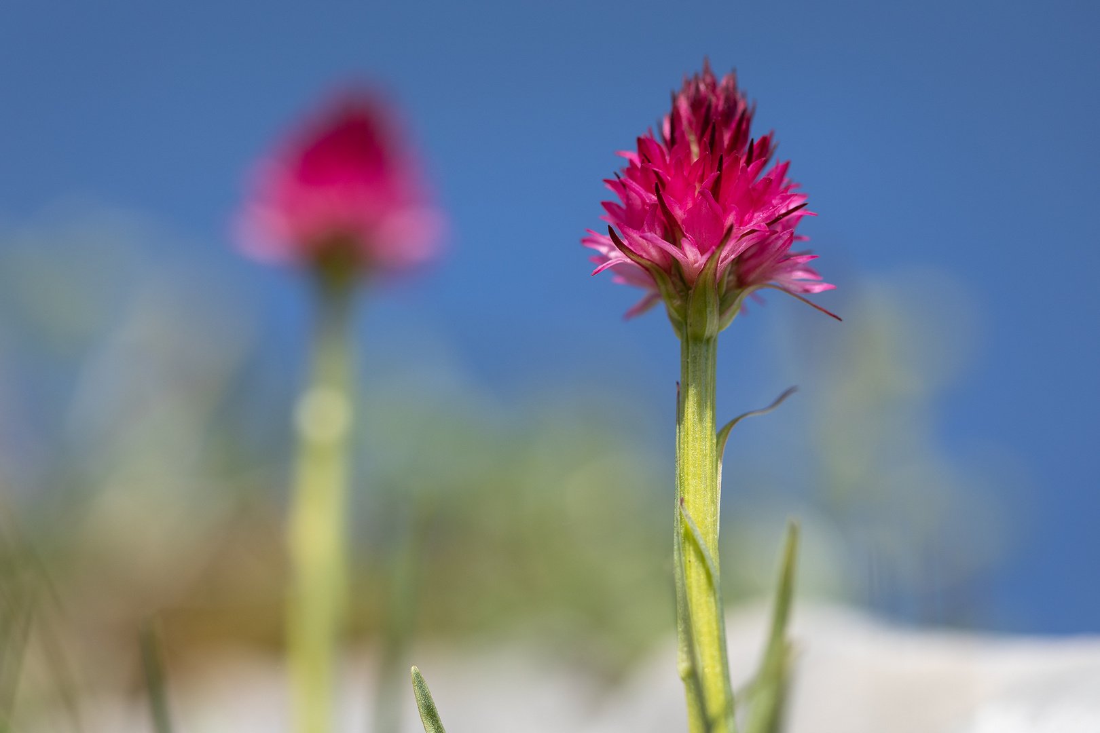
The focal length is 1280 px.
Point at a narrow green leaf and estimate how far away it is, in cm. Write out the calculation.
Position in the image: (737, 420)
Endpoints: (718, 510), (790, 387)
Size in the image = sqrt((790 - 718)^2 + (510 - 387)^2) = 143 px
Physical size ≈ 1.2 cm
Distance = focal length * physical size / size in the image = 1280 * 1.2 / 143 = 10.7 cm
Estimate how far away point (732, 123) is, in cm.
11.0
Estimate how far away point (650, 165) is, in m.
0.11
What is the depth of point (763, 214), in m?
0.11
